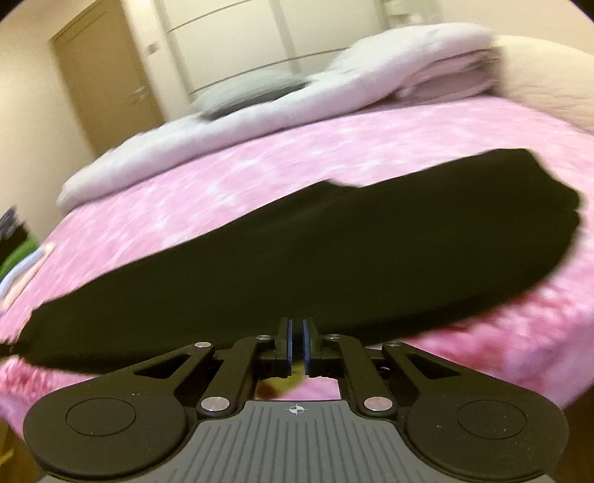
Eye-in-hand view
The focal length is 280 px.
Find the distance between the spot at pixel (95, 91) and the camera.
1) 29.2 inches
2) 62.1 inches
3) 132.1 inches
2
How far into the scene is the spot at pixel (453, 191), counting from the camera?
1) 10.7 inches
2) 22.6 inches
1
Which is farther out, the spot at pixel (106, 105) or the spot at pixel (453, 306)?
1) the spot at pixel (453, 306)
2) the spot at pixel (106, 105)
2
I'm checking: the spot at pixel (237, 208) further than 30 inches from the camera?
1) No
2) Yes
1
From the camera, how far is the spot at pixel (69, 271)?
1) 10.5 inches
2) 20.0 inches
2
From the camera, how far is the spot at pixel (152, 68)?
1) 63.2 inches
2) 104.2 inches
1
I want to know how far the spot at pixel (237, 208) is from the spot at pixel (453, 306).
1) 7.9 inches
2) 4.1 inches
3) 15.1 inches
3
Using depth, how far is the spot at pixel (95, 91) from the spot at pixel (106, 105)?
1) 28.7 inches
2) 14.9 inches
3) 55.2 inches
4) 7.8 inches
4
